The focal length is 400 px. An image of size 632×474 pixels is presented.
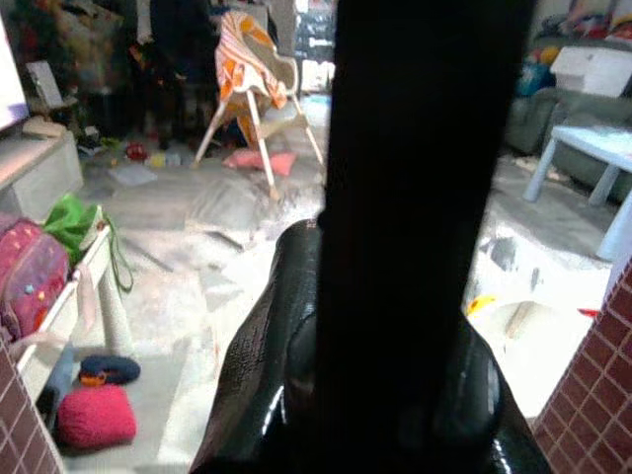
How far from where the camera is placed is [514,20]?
0.046 metres

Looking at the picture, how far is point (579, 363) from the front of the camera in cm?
71.4

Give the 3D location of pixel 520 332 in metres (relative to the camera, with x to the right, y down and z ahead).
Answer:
(0.593, 0.284, 1.173)

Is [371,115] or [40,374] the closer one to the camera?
[371,115]

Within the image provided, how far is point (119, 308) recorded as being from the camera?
1.058m

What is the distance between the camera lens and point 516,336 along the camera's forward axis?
1181 millimetres

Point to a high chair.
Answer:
[258, 94]

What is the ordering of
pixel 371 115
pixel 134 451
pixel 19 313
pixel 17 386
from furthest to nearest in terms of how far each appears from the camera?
pixel 134 451 → pixel 19 313 → pixel 17 386 → pixel 371 115

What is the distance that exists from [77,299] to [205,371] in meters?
0.426

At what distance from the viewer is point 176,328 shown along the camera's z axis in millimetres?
1234

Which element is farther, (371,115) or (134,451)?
(134,451)

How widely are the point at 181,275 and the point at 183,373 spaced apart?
453mm

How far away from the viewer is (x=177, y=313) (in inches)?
50.74

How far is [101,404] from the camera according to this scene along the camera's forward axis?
3.010 feet

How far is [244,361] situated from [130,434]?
105.1 centimetres

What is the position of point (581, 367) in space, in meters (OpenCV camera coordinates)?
(0.465, 0.235, 0.709)

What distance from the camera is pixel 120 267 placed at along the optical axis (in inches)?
57.71

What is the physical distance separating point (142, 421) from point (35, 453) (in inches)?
17.30
